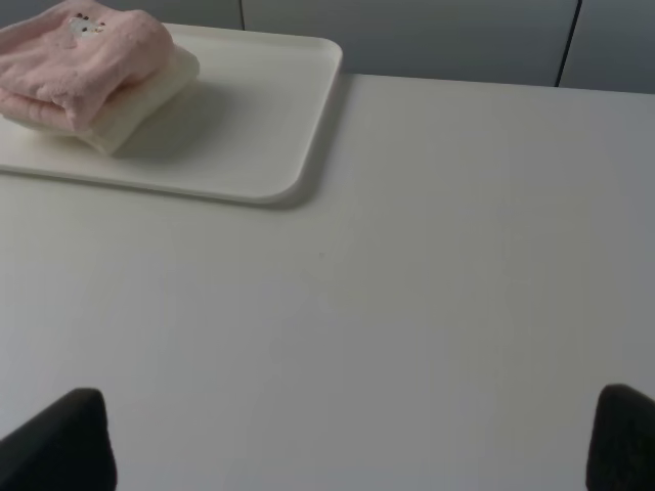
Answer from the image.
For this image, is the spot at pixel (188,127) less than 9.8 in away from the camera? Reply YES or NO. NO
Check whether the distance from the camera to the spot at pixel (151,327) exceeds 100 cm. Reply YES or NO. NO
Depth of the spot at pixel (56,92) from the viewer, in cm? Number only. 51.3
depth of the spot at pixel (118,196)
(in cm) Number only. 53.2
